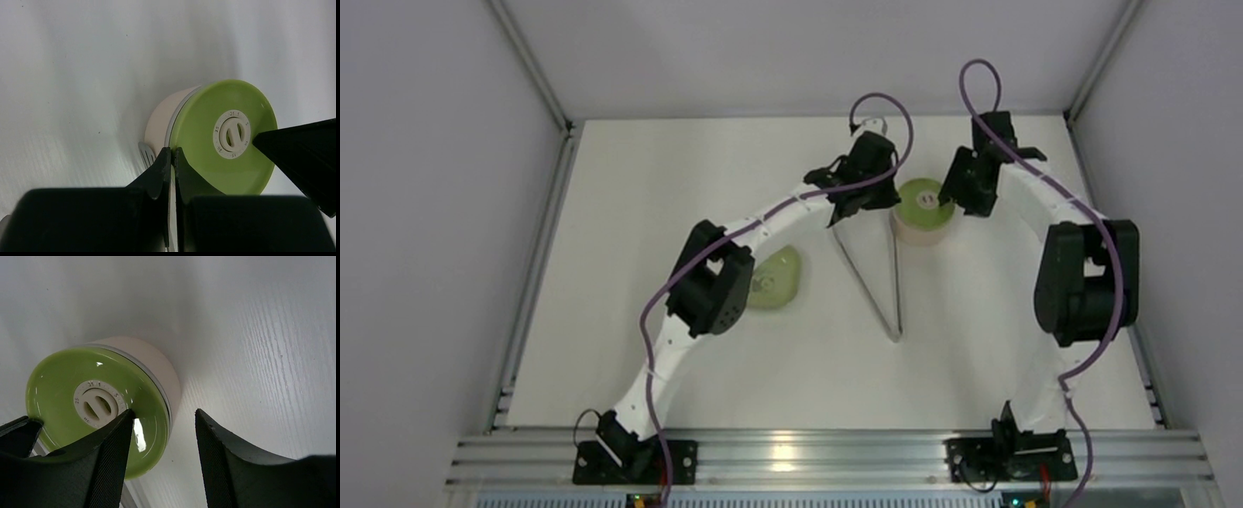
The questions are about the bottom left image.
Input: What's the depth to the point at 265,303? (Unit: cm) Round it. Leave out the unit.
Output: 17
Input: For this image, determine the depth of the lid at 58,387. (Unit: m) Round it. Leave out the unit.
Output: 0.15
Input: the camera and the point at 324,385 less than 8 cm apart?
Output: no
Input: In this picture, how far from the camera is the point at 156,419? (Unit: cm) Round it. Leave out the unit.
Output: 15
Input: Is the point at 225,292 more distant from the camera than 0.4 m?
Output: no
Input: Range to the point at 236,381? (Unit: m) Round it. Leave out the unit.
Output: 0.20
